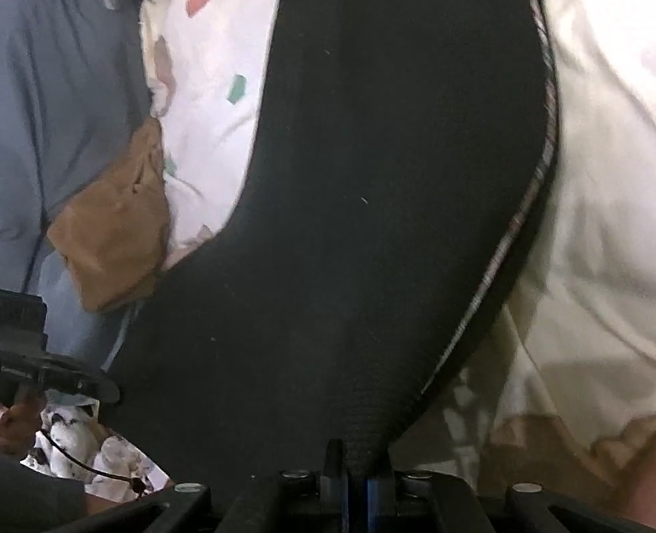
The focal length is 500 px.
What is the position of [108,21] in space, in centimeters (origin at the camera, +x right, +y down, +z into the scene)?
(-40.7, -46.4, 78.4)

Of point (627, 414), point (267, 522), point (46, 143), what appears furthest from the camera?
point (46, 143)

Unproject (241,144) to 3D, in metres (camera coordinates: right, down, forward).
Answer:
(-0.090, -0.129, 0.508)

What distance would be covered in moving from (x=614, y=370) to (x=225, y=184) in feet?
1.46

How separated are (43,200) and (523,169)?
915 millimetres

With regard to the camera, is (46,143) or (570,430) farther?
(46,143)

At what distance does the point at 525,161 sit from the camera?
0.654 feet

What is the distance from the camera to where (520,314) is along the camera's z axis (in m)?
0.21

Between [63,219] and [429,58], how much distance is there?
2.310ft

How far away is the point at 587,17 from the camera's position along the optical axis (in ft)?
0.64

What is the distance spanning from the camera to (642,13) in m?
0.17

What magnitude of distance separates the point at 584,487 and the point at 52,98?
0.98 meters

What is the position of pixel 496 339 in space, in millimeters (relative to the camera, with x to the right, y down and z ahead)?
(76, 32, 216)

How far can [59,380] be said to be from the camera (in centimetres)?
37.5

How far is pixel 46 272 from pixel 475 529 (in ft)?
3.05

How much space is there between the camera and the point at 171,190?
68.5cm

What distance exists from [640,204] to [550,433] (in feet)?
0.33

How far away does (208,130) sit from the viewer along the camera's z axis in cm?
60.6

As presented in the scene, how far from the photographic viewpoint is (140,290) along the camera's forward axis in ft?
2.32

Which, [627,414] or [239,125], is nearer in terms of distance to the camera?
[627,414]

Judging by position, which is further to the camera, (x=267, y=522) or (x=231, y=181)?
(x=231, y=181)

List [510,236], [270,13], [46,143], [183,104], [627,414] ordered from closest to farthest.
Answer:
[627,414] < [510,236] < [270,13] < [183,104] < [46,143]

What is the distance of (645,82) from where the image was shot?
0.17 metres
